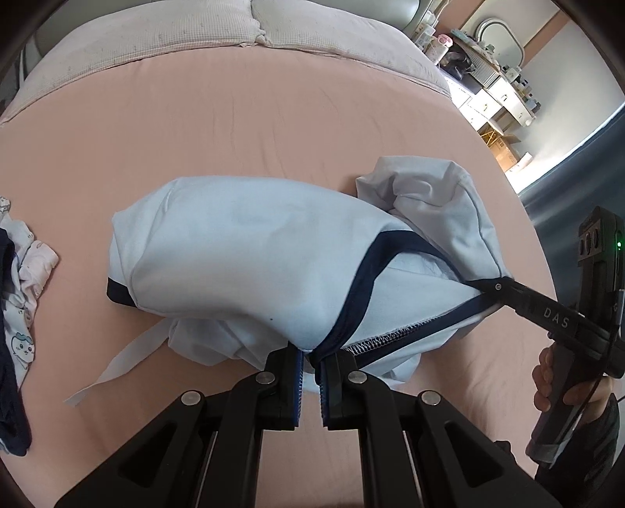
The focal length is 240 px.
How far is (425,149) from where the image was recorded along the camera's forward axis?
1.147 feet

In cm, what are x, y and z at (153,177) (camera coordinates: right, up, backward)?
(-15.2, 8.7, -18.8)

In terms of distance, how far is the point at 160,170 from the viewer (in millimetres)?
193

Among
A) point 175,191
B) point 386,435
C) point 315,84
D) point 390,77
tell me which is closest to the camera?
point 386,435

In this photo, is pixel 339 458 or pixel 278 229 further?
pixel 339 458

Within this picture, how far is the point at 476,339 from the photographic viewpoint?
24.8 cm

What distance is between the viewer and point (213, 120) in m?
0.23

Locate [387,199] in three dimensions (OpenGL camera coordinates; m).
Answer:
(0.073, 0.062, -0.208)

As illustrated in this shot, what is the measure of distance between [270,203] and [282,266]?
0.122 ft

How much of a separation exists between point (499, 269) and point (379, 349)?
121 mm

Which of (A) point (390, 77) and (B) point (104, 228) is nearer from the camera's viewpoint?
(B) point (104, 228)

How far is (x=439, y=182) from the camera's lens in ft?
0.56

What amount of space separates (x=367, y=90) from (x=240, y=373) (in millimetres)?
504

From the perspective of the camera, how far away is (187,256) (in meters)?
0.10

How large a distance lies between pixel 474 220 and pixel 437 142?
1.097 ft

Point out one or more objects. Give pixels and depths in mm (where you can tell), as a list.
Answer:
- cluttered dresser [492,86]
- light blue garment [250,254]: 104 mm
- pink bedsheet [195,129]: 221 mm

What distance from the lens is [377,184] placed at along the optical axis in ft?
0.67

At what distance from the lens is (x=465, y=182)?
6.17 inches
